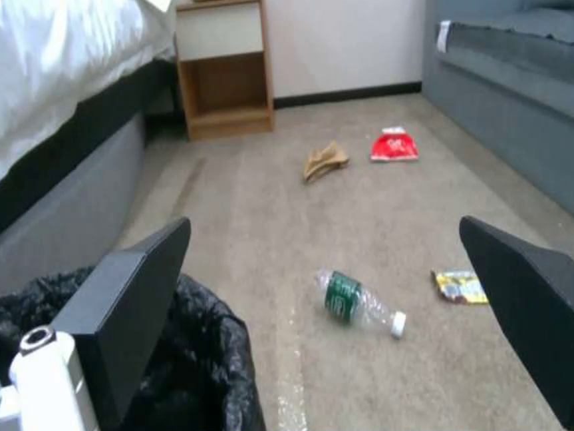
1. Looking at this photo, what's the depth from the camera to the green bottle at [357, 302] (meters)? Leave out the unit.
0.591
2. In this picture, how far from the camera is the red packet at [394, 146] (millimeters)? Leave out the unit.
1153
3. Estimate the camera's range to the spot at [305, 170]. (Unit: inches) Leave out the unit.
42.6
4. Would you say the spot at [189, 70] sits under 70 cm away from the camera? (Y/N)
N
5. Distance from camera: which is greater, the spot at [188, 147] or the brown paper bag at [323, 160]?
spot at [188, 147]
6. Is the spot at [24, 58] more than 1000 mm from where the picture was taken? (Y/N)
N
